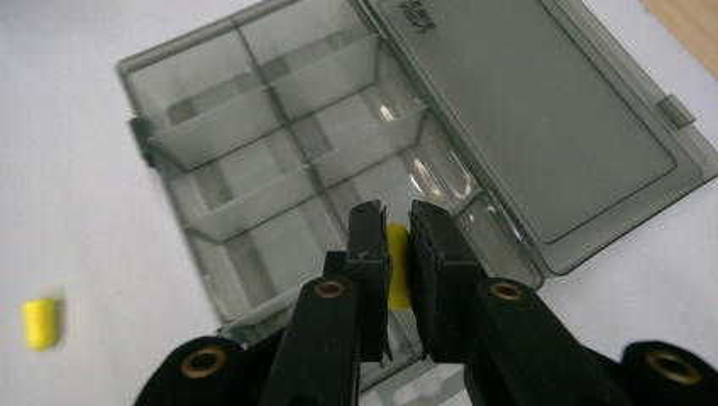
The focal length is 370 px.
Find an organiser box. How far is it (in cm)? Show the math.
Position in the image: (254, 144)
Opposite edges: (166, 190), (663, 92)
Span in pixels = √((663 - 166)² + (190 - 92)²) = 507 px
Physical span ≈ 28.7 cm
Distance = focal length · physical span / span in pixels = 370 · 28.7 / 507 = 20.9 cm
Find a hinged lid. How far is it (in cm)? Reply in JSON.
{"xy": [542, 127], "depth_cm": 21.8}
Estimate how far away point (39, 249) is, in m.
0.20
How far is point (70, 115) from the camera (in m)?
0.23
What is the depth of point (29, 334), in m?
0.18
